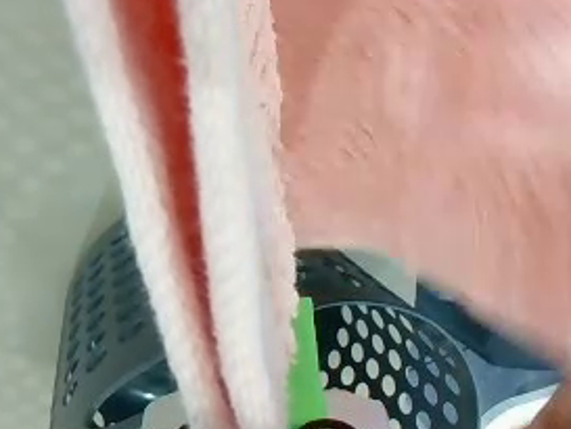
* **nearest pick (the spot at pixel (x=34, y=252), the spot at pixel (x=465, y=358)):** the spot at pixel (x=465, y=358)
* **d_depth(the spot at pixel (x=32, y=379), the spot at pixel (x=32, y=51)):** 9.6 cm
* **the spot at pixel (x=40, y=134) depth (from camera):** 47.1 cm
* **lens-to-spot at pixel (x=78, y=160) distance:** 48.6 cm
